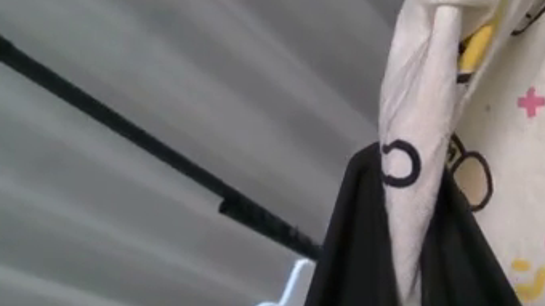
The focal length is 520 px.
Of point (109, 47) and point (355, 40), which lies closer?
point (109, 47)

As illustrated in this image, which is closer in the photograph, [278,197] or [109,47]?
[109,47]

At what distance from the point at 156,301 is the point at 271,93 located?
672mm

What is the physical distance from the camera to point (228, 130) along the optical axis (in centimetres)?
139.5

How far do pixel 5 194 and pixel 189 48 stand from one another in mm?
528

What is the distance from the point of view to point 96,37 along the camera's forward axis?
1.192m

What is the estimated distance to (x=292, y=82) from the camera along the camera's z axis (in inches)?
55.21

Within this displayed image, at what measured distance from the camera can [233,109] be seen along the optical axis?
1.376 metres

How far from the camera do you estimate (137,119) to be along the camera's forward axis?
4.231ft

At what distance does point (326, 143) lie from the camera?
60.03 inches

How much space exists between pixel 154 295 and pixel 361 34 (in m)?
0.928

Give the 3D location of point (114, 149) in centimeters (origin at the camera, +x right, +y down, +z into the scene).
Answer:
(-36.6, -0.6, 130.0)

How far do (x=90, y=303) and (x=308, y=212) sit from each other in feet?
2.139

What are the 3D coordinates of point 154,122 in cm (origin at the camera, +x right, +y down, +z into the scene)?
(-27.6, -7.2, 131.5)

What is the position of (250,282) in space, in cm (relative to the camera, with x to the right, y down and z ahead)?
(-6.0, 40.8, 163.9)

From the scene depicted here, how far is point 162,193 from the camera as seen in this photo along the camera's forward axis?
4.586 feet

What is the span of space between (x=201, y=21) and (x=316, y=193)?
62.2 centimetres

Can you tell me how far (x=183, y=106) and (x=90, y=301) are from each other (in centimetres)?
57.7

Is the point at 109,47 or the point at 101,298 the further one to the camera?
the point at 101,298

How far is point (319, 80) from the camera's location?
56.03 inches

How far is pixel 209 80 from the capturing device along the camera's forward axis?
1319 mm
